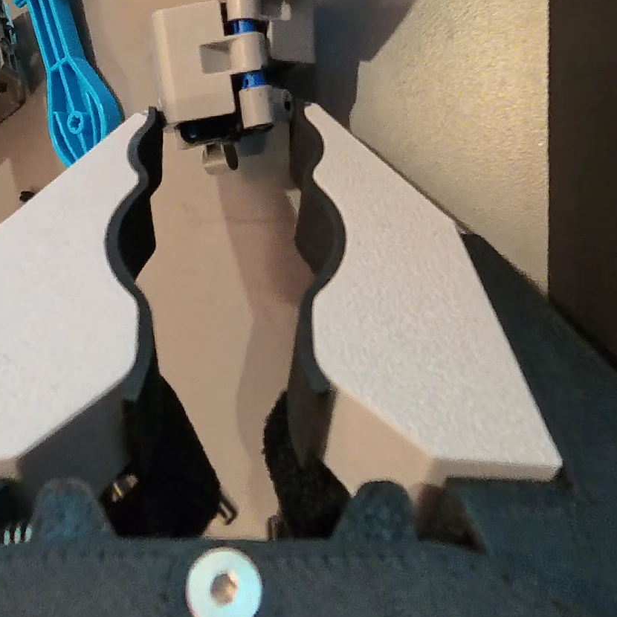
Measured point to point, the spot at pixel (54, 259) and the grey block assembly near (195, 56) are two inches apart.
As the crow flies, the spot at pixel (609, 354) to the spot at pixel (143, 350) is three inches.
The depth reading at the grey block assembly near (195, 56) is five inches.
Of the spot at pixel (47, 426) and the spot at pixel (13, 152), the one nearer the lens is the spot at pixel (47, 426).
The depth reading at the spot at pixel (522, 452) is three inches.
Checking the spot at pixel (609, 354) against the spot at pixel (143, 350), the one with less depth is the spot at pixel (143, 350).
